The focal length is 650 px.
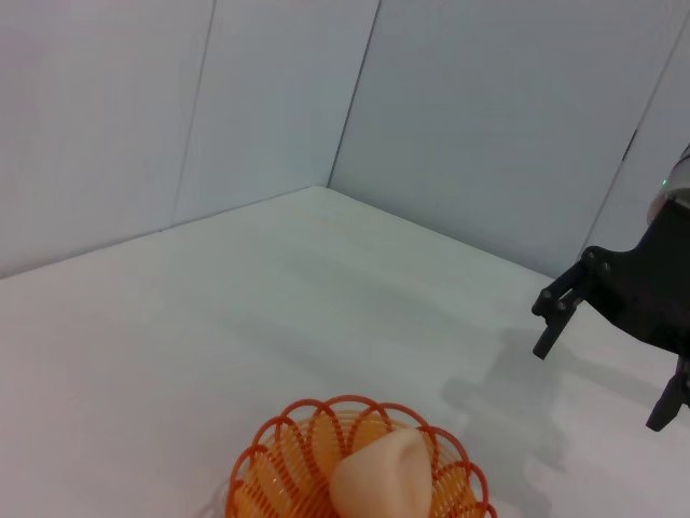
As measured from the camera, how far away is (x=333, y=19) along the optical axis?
0.837m

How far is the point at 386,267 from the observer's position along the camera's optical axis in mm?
784

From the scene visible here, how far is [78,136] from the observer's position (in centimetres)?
52.9

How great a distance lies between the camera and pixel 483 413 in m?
0.544

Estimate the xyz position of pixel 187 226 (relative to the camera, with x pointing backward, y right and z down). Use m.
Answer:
(-0.720, -0.165, -0.039)

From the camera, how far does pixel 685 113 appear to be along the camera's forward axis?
0.840 m

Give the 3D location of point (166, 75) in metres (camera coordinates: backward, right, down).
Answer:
(-0.594, -0.154, -0.168)

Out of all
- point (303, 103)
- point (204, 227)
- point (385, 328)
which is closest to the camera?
point (385, 328)

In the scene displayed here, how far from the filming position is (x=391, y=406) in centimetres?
42.4

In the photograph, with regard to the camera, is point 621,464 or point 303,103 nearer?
point 621,464

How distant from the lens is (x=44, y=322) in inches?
18.92

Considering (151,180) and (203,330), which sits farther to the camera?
(151,180)

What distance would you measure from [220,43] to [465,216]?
18.52 inches

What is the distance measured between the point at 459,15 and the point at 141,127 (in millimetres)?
515

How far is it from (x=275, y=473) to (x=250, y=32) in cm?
48.3

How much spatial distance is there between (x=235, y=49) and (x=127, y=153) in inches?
6.58

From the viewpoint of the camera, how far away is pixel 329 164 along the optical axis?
1020mm
